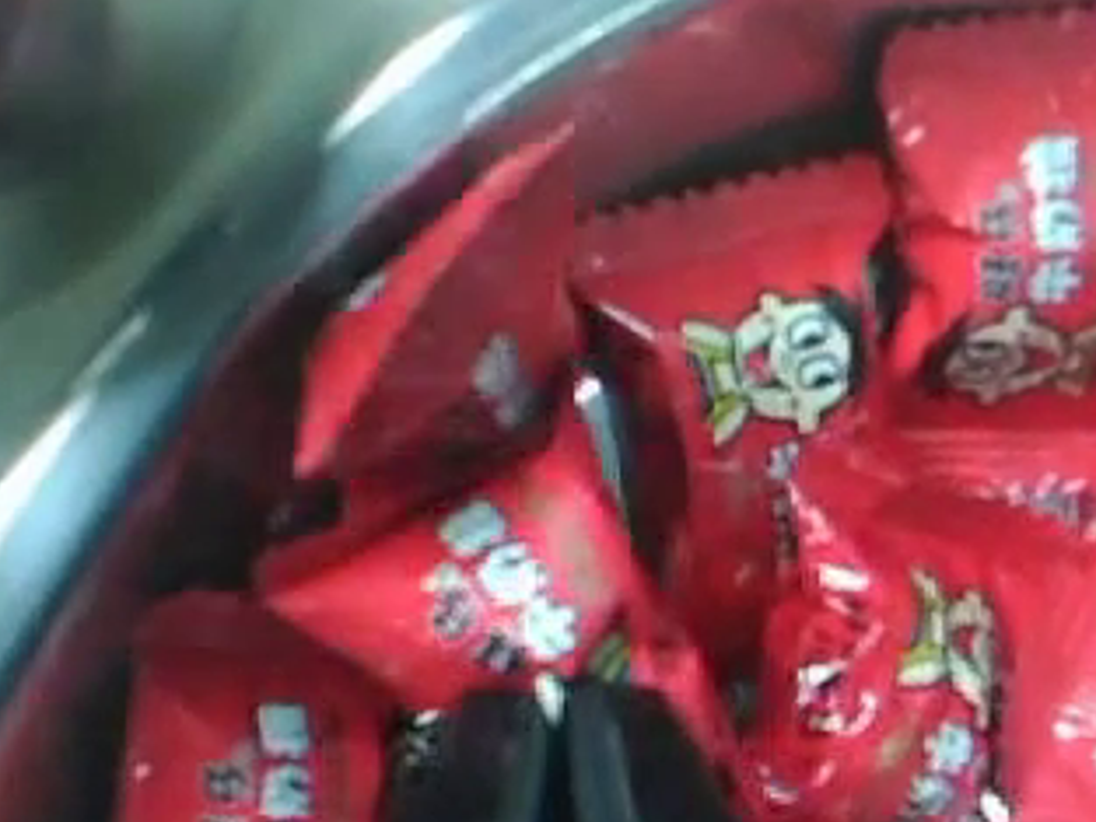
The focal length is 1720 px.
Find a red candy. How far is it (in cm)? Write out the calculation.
Position in the image: (1045, 127)
Endpoints: (1053, 17), (1069, 419)
Size in pixels = sqrt((1069 - 1053)^2 + (419 - 17)^2) = 402 px
Real size ≈ 3.5 cm
Depth = focal length * real size / size in pixels = 1720 * 3.5 / 402 = 15.0 cm
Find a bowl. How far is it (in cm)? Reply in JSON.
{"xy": [709, 19], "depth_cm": 13.0}
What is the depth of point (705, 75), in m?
0.135
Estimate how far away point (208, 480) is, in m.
0.129
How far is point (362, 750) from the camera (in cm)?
14.2
